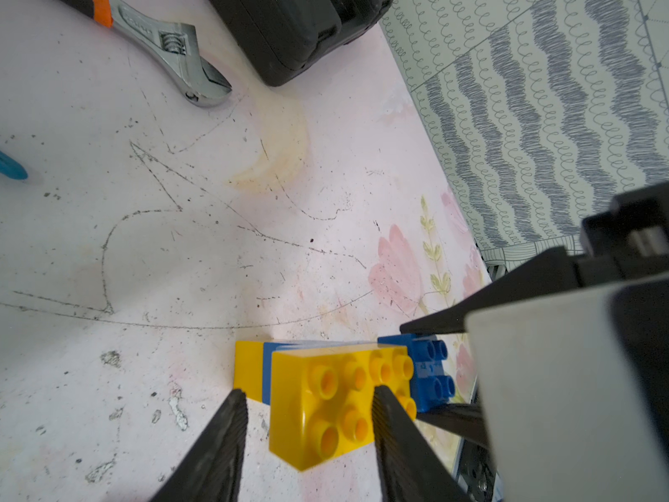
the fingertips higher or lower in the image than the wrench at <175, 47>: lower
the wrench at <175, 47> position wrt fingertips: left 98 mm; up 115 mm; forward 180 mm
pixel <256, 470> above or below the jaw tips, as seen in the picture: below
